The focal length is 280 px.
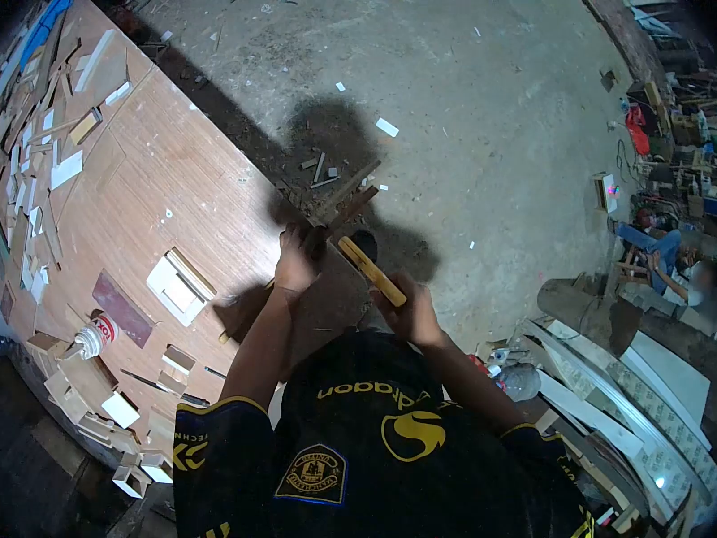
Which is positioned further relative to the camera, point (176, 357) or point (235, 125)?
point (235, 125)

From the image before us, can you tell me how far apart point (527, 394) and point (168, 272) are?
2156 millimetres

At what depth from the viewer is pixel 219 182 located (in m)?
0.50

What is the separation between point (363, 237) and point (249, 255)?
2.816ft

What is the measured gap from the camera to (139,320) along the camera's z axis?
1.652ft

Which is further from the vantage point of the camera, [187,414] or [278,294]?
[278,294]

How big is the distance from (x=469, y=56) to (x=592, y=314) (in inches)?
68.09

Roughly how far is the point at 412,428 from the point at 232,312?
18.36 inches

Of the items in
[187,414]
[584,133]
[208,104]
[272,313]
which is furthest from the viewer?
[584,133]

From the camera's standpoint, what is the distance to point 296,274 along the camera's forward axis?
509mm

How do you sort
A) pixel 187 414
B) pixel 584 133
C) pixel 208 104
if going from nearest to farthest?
pixel 187 414 < pixel 208 104 < pixel 584 133

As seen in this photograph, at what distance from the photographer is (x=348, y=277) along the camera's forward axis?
0.60m

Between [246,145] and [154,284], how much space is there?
0.94 m

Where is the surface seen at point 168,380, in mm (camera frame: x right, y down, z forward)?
(-501, 288, 553)

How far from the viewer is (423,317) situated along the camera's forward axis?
389 millimetres

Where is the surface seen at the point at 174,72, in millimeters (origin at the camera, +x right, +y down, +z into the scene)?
(-967, -1050, 928)

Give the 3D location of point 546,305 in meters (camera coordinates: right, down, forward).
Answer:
(1.415, 0.262, 1.716)

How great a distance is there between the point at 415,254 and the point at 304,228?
101.9 cm

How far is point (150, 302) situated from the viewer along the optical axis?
1.712 feet

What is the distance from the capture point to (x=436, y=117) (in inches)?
48.84

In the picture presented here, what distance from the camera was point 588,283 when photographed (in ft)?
5.83

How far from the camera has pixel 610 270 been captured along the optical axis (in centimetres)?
184.0
